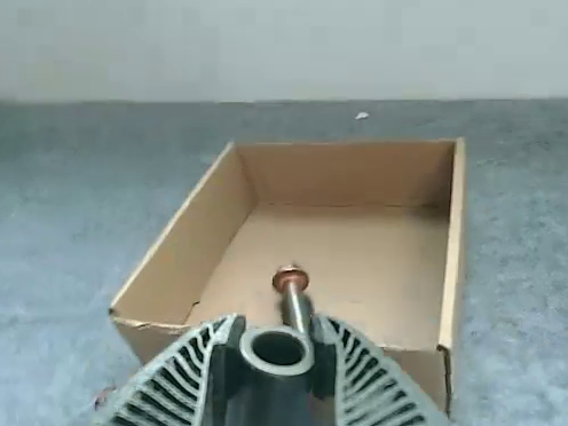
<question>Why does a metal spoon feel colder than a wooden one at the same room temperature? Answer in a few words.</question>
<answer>Metal conducts heat away faster</answer>
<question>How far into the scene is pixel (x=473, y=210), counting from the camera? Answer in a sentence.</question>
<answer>The depth is 33 centimetres.</answer>
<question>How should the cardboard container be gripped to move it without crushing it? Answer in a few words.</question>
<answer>Gently, by its side walls</answer>
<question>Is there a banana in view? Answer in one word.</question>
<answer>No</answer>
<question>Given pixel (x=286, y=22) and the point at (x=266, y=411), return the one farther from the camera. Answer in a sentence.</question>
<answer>Pixel (x=286, y=22) is further.</answer>
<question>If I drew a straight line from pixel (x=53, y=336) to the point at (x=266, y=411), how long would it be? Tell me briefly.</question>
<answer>Looks like 24 centimetres.</answer>
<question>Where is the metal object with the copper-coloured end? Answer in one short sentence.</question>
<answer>It is in the open cardboard box.</answer>
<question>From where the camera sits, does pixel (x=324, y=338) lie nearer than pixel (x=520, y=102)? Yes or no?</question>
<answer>Yes</answer>
